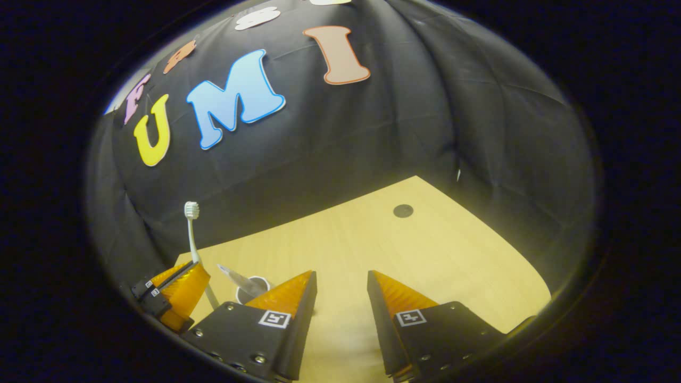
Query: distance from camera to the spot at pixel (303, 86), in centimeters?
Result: Looking through the camera, the spot at pixel (303, 86) is about 36.2 cm away.
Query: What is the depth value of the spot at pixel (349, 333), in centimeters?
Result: The camera is separated from the spot at pixel (349, 333) by 21.5 cm.
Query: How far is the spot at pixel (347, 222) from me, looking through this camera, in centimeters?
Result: From the viewpoint of this photo, the spot at pixel (347, 222) is 47.5 cm away.
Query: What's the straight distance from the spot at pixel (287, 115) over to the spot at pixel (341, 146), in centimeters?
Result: The vector from the spot at pixel (287, 115) to the spot at pixel (341, 146) has a length of 18.7 cm.
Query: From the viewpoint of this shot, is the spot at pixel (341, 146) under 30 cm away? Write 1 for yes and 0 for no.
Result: 0
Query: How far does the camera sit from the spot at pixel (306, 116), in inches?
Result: The spot at pixel (306, 116) lies at roughly 16.4 in from the camera.
